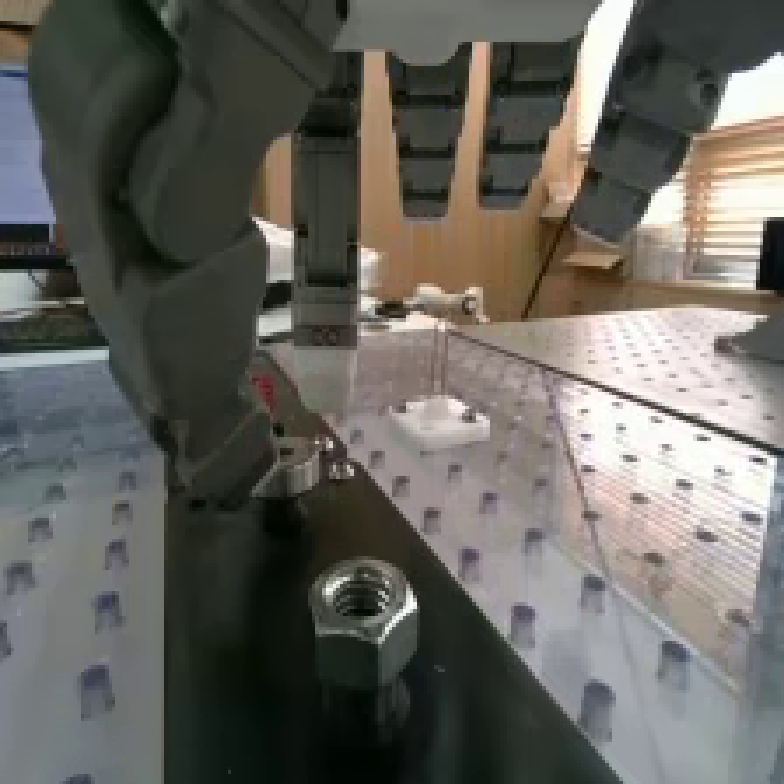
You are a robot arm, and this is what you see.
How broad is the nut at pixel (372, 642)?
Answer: 0.018 m.
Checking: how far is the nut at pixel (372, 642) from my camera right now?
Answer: 0.078 m.
